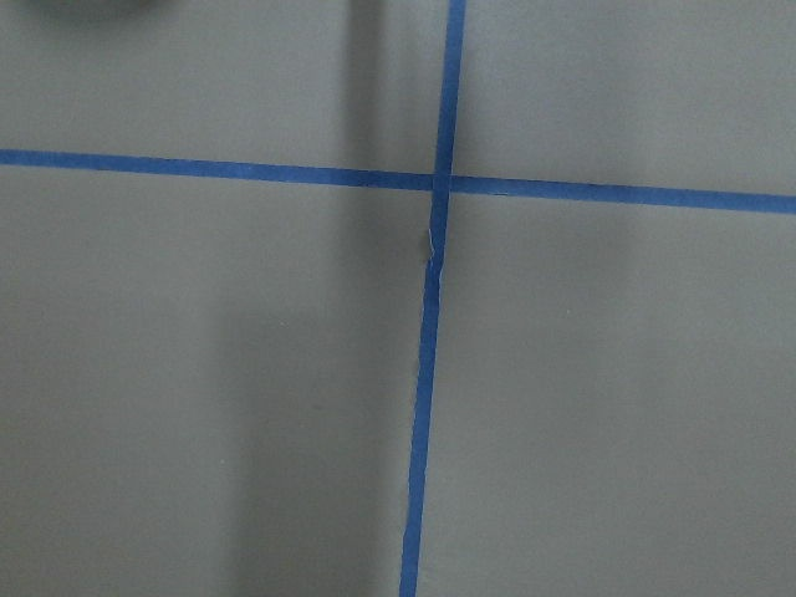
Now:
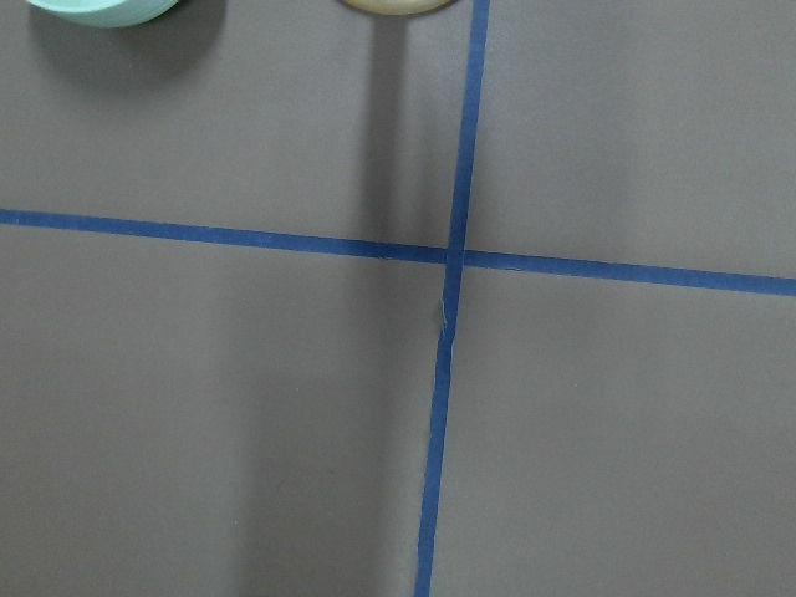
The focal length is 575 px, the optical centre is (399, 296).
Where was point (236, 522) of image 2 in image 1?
[223, 461]
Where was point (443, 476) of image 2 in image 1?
[433, 409]
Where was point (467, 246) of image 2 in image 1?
[453, 172]
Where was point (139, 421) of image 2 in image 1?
[122, 360]
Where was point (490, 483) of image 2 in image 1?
[482, 414]
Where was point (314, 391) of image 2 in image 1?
[299, 325]
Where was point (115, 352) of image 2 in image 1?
[94, 291]
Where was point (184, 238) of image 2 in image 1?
[162, 171]
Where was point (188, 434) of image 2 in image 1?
[172, 373]
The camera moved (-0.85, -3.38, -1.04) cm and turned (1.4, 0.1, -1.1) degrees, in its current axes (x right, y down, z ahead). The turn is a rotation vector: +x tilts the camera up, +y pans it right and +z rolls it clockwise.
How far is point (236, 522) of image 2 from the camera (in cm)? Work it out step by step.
Match in image 1: (223, 461)
Lens distortion: small
With the camera's turn undone = (223, 461) rotated by (-1.4, -0.1, 1.1) degrees = (217, 473)
Disparity in y = 473 - 522 = -49 px
Pixels from centre = 473 - 296 = 177 px
Depth = (focal length * move down - pixels from centre * move ahead) / disparity = (575 * (-3.38) - 177 * (-1.04)) / (-49) = (-1943.5 - (-184.08)) / (-49) = -1759.42 / (-49) = 35.9 cm
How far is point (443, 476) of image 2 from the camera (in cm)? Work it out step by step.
Match in image 1: (433, 409)
Lens distortion: small
With the camera's turn undone = (433, 409) rotated by (-1.4, -0.1, 1.1) degrees = (430, 424)
Disparity in y = 424 - 476 = -52 px
Pixels from centre = 424 - 296 = 128 px
Depth = (focal length * move down - pixels from centre * move ahead) / disparity = (575 * (-3.38) - 128 * (-1.04)) / (-52) = (-1943.5 - (-133.12)) / (-52) = -1810.38 / (-52) = 34.8 cm
